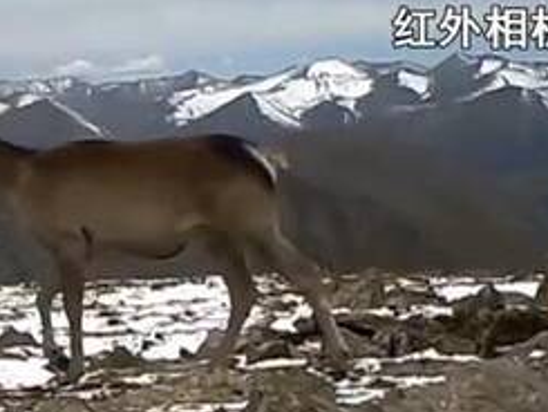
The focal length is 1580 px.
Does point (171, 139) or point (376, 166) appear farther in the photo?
point (376, 166)

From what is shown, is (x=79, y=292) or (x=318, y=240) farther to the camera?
(x=318, y=240)

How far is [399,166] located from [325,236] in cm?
1181

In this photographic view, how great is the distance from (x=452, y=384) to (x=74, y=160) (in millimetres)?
4632

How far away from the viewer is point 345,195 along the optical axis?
56547 millimetres

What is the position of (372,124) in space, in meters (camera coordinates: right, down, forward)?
(4.90, -4.07, 79.33)

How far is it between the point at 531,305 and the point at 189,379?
13.8ft

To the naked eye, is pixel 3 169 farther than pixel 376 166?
No

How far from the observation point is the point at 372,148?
6392 cm

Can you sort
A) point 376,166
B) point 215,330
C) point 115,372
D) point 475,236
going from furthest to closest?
point 376,166
point 475,236
point 215,330
point 115,372

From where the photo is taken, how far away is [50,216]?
13447 mm

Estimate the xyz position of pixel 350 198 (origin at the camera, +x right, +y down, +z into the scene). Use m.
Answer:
(2.70, -0.28, 56.59)

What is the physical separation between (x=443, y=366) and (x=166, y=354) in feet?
10.7

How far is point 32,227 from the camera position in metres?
13.6

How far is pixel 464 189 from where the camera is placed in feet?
196

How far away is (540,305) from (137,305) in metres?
5.97

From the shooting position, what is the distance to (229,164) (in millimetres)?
13014

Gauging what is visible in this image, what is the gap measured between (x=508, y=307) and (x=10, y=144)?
466 cm

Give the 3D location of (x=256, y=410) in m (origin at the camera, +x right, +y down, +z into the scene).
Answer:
(-0.07, 0.85, 6.58)

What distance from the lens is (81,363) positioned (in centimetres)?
1261

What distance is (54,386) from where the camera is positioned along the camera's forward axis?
39.5 feet

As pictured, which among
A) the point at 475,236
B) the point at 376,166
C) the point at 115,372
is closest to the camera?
the point at 115,372

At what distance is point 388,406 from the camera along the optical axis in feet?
24.8
